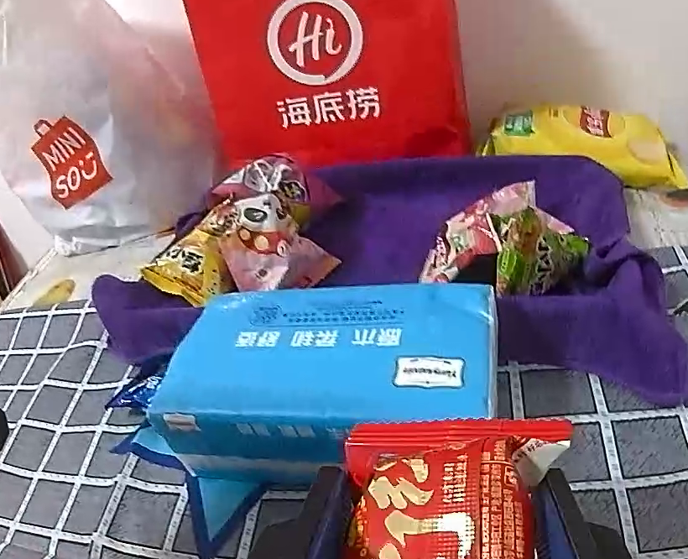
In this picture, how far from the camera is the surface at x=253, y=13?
~40.1 centimetres
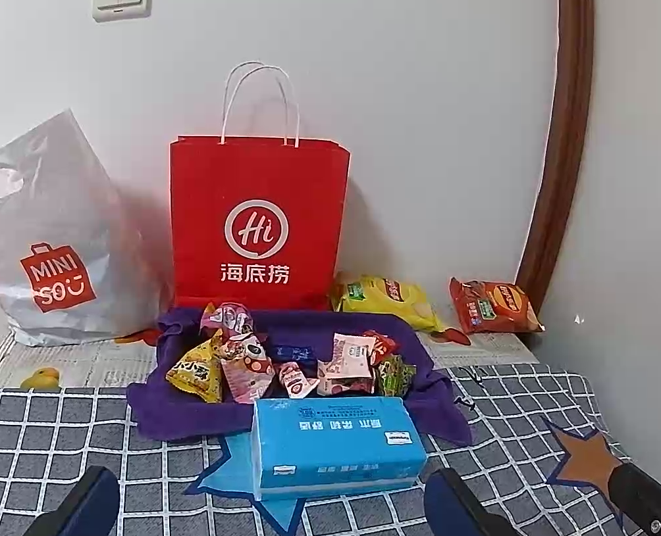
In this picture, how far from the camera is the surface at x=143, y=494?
~29.6 centimetres
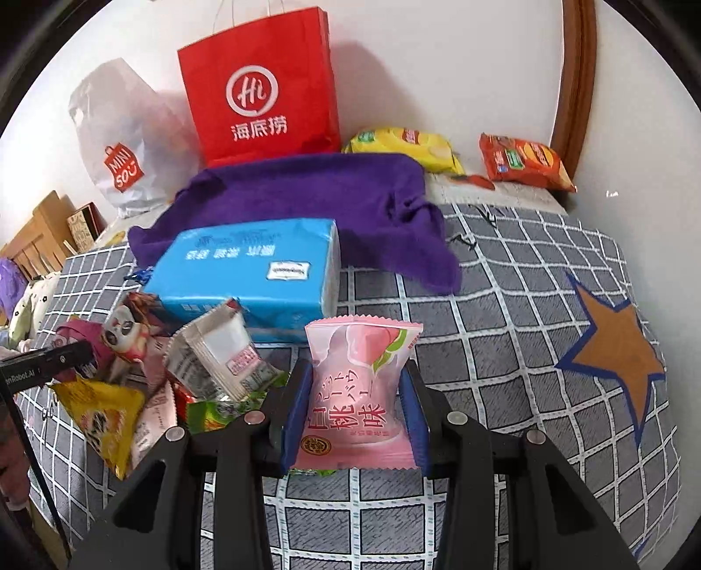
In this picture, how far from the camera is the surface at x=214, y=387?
~14.0 centimetres
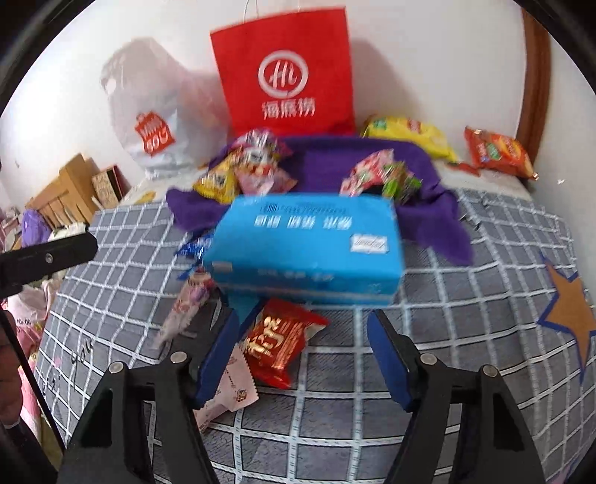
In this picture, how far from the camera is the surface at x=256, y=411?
~13.6 centimetres
